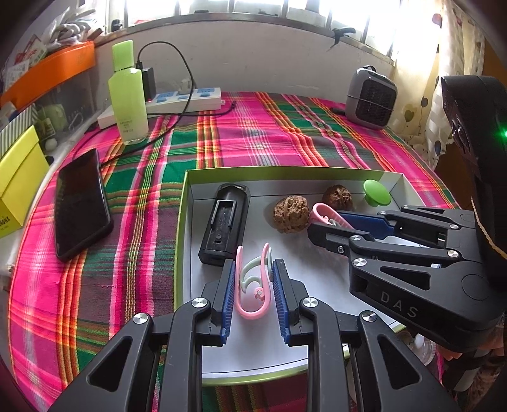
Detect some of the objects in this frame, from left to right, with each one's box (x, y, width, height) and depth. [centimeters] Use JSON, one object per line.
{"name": "white power strip", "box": [97, 88, 128, 41], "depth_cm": 29.5}
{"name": "green bottle", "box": [108, 40, 41, 105], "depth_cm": 16.7}
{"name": "black power adapter", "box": [136, 62, 21, 39], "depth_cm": 26.5}
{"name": "green cardboard box", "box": [174, 166, 250, 219], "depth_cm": 10.2}
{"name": "black plastic device", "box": [198, 183, 52, 83], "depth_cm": 13.2}
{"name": "gray portable heater", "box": [345, 66, 52, 64], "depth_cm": 29.7}
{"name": "green round knob", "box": [363, 179, 28, 28], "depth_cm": 15.8}

